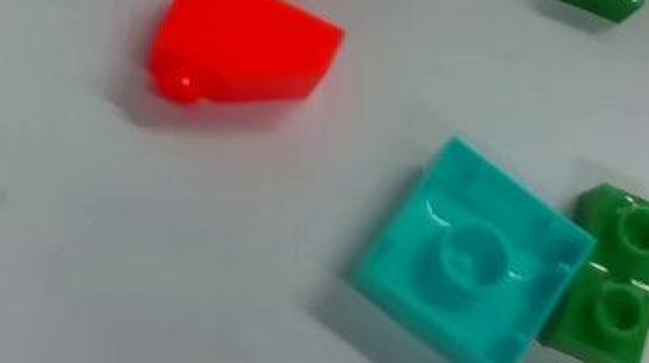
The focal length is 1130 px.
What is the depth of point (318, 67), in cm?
20.8
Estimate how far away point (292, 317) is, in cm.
20.8
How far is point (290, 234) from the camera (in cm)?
21.3
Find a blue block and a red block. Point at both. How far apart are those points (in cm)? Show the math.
Blue block: pixel (475, 258), depth: about 20.7 cm
Red block: pixel (232, 45), depth: about 20.7 cm
Offset across the image: about 5.9 cm
Depth offset = 20.7 - 20.7 = 0.0 cm
Distance = sqrt(offset across the image^2 + depth offset^2) = sqrt(5.9^2 + 0.0^2) = 5.9 cm
